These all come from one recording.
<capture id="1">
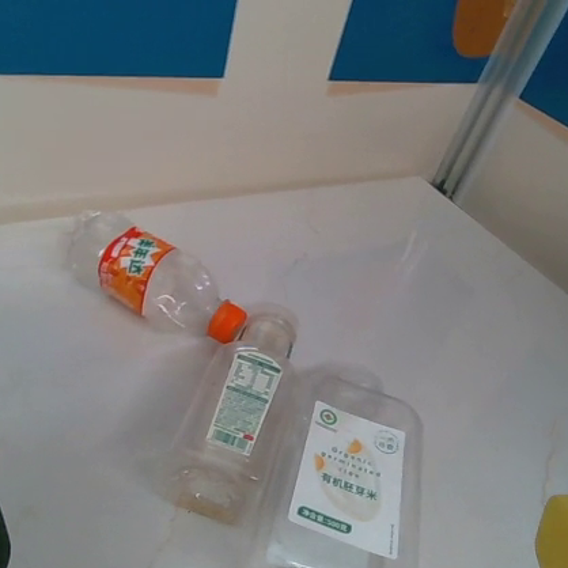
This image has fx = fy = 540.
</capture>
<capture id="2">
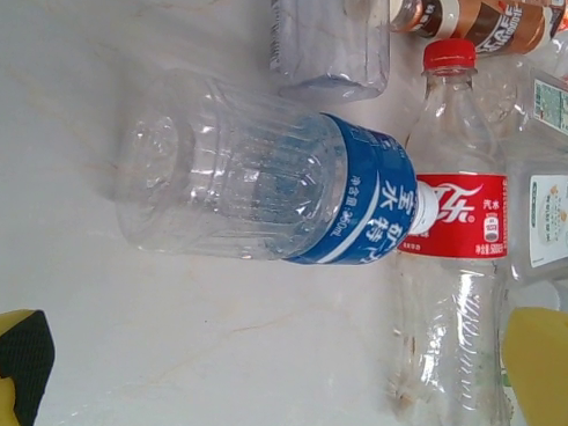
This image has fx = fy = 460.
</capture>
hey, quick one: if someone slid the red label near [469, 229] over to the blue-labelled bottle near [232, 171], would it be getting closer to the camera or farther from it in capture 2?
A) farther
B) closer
B
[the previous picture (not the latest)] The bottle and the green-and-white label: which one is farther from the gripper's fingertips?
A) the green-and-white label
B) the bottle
B
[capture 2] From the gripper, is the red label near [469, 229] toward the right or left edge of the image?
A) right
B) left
A
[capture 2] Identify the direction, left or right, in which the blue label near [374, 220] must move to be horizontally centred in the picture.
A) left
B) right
A
